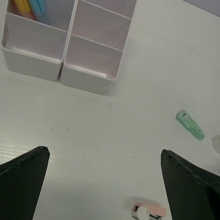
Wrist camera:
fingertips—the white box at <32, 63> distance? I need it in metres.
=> The gap is 0.261 metres.
